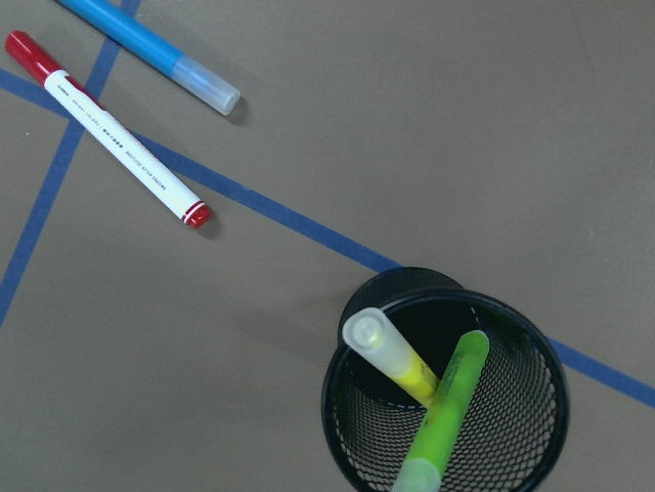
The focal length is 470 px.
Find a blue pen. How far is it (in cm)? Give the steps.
Position in the image: (107, 17)
Opposite edges: (142, 58), (158, 35)
Size in pixels = sqrt((158 - 142)^2 + (58 - 35)^2) = 28 px
Physical size ≈ 1.5 cm
Distance = focal length * physical size / size in pixels = 470 * 1.5 / 28 = 25.2 cm
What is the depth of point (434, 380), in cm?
21.4
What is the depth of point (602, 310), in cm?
25.9
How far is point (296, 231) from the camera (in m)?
0.265
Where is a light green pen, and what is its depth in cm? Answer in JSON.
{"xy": [422, 474], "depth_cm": 17.2}
